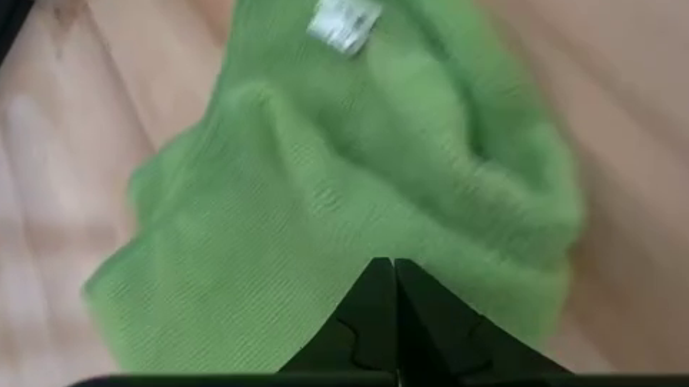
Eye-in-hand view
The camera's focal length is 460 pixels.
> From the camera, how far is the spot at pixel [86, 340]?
The depth is 264 mm.
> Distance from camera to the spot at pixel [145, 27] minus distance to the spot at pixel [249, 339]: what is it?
The spot at pixel [145, 27] is farther by 94 mm.
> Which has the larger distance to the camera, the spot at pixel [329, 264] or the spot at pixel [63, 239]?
The spot at pixel [63, 239] is farther.
